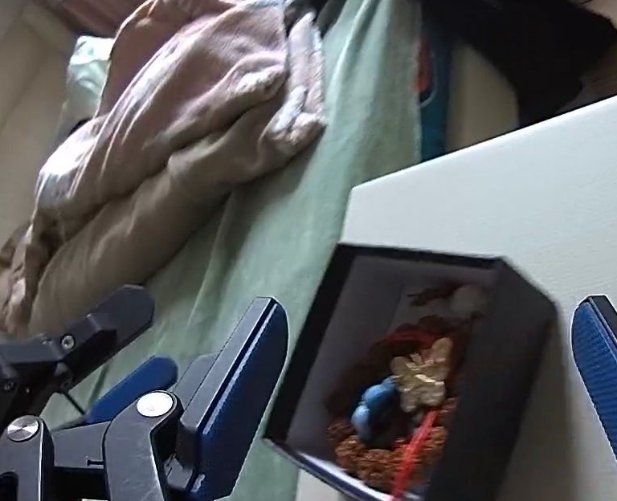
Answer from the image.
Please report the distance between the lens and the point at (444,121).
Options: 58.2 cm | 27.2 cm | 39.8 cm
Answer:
58.2 cm
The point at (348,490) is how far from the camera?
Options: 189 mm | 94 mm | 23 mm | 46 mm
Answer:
189 mm
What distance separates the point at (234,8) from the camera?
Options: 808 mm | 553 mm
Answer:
553 mm
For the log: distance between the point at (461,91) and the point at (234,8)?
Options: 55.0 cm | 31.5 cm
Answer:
31.5 cm
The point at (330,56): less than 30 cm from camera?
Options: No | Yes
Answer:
No
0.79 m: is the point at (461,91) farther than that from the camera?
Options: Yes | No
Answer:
No
